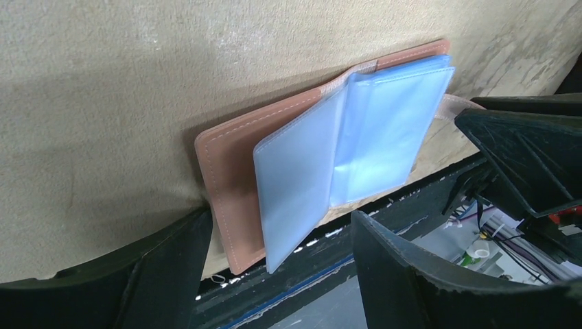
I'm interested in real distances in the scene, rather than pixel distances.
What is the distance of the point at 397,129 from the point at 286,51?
3.48 inches

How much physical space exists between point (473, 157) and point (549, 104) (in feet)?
0.60

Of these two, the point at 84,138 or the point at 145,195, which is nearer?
the point at 84,138

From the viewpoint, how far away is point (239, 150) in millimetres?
124

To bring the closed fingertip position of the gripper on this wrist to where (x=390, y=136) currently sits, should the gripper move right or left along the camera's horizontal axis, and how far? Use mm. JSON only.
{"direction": "right", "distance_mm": 64}

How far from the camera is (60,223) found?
108mm

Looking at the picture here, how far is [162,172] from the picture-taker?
12.0 centimetres

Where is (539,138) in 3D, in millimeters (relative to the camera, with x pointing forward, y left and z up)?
(173, -145, 17)

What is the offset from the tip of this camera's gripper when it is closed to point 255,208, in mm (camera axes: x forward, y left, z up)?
(4, 13, 3)

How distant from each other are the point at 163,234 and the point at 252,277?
0.412ft

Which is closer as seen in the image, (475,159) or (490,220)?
(475,159)

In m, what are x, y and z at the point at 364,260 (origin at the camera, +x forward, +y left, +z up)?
(0.118, -0.028, -0.037)

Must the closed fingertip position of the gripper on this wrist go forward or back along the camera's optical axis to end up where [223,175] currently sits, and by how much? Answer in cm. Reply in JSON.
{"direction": "back", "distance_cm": 2.2}

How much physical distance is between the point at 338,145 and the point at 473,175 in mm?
276

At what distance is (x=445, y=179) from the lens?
0.33 m

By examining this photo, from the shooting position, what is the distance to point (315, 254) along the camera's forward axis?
252 mm

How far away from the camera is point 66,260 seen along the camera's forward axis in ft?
0.39

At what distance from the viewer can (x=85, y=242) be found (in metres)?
0.12

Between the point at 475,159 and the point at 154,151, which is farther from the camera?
the point at 475,159

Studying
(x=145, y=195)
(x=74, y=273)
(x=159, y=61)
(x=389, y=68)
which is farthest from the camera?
(x=389, y=68)

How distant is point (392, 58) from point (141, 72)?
0.401 feet

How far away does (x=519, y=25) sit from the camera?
218 millimetres

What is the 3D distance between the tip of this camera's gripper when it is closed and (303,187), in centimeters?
1.9

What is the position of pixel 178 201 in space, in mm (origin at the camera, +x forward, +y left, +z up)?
(134, 53, -16)

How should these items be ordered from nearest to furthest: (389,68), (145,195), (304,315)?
1. (145,195)
2. (389,68)
3. (304,315)

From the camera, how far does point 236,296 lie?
0.22 meters

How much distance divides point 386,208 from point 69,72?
0.856ft
